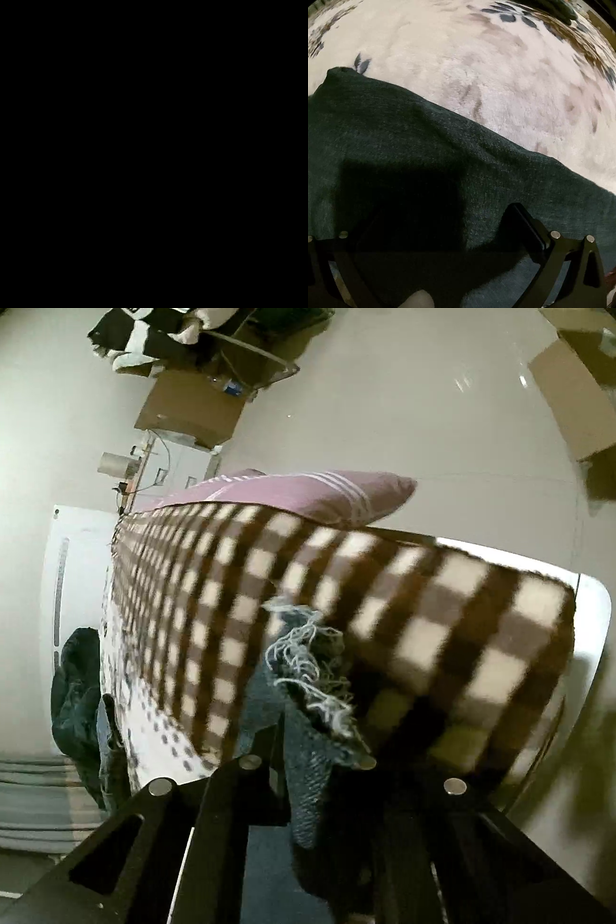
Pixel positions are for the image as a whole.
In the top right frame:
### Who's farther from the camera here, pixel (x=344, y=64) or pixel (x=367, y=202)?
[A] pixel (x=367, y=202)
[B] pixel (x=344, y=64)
[B]

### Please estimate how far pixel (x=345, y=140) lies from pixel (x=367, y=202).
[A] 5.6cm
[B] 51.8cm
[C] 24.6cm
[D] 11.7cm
[A]

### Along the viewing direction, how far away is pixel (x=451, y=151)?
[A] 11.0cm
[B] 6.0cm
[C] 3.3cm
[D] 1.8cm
[A]

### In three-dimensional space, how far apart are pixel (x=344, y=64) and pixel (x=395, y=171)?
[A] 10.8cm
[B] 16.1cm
[B]

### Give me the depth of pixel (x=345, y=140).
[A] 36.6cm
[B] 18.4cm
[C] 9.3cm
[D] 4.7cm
[C]

